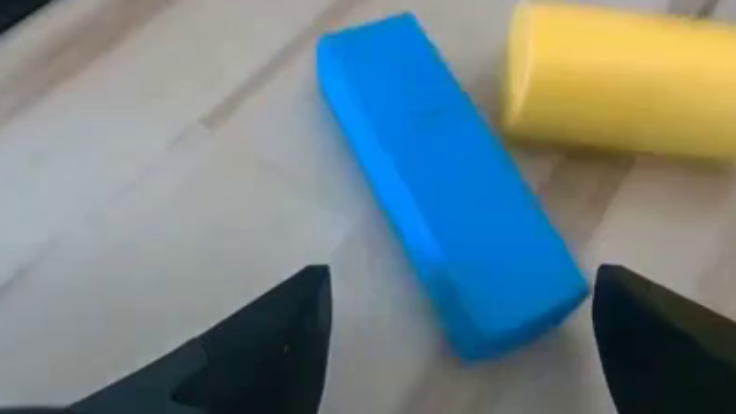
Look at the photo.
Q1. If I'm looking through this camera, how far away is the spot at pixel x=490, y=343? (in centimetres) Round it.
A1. Looks like 10 centimetres.

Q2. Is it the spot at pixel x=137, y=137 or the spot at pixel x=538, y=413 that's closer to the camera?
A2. The spot at pixel x=538, y=413 is closer.

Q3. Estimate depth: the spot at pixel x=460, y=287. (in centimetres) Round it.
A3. Estimated at 10 centimetres.

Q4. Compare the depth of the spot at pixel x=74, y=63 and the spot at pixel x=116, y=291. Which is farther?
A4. the spot at pixel x=74, y=63

